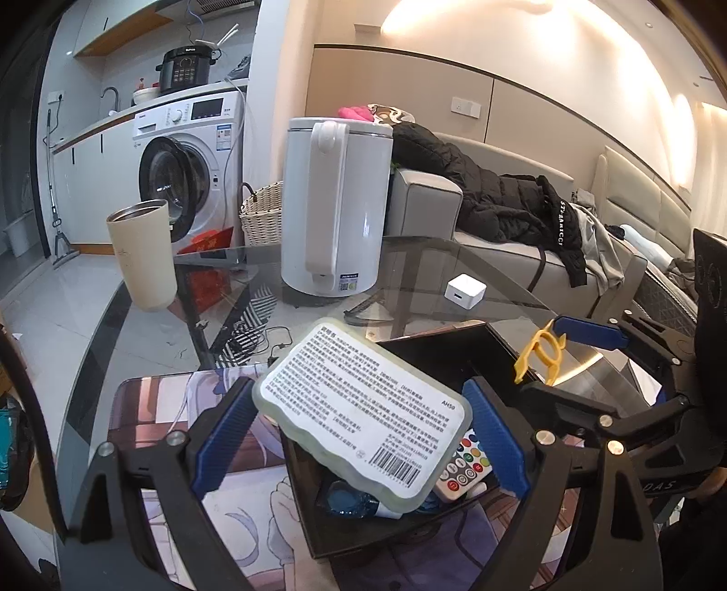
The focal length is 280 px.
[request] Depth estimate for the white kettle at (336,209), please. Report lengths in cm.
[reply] about 25.1 cm
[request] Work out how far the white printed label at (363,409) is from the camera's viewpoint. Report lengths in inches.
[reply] about 3.8 in
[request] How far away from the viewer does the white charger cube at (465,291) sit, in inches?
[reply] about 14.7 in
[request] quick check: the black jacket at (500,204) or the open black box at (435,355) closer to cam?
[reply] the open black box
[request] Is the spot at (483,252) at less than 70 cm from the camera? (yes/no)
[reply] no
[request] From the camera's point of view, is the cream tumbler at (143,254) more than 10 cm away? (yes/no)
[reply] yes
